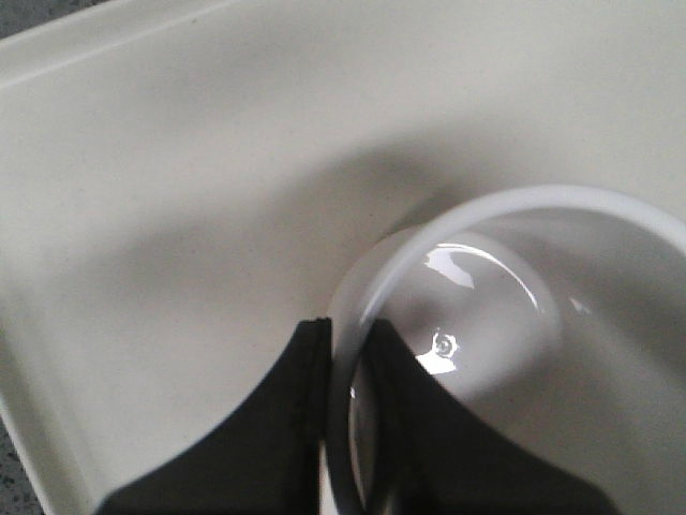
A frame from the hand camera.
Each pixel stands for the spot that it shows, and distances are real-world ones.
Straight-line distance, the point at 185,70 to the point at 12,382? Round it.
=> 0.11 m
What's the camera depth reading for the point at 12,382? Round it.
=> 0.16 m
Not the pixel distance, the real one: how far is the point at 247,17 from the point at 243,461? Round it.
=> 0.16 m
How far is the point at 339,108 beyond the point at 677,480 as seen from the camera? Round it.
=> 0.05 m
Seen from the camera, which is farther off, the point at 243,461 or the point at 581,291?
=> The point at 581,291
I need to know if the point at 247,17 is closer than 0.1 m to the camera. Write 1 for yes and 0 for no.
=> 0
